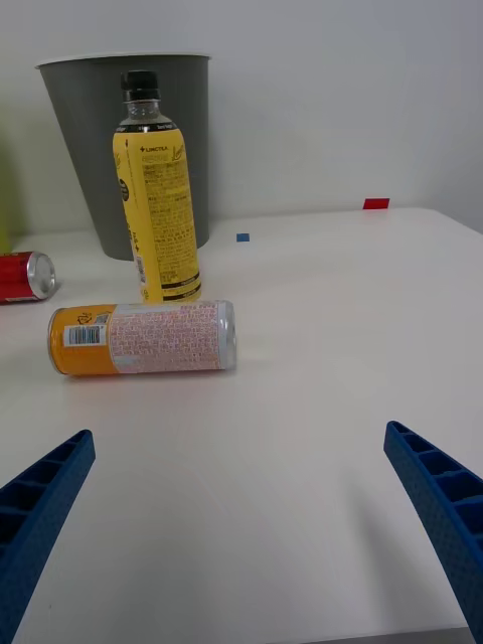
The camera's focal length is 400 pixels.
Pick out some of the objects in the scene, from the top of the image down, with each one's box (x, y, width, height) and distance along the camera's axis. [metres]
1. gray trash bin: [37, 53, 172, 207]; 0.414 m
2. yellow plastic bottle: [113, 70, 88, 233]; 0.331 m
3. red tape piece: [363, 198, 26, 12]; 0.681 m
4. blue tape piece: [236, 232, 14, 11]; 0.586 m
5. red soda can: [0, 252, 56, 51]; 0.404 m
6. orange beverage can: [47, 301, 189, 74]; 0.277 m

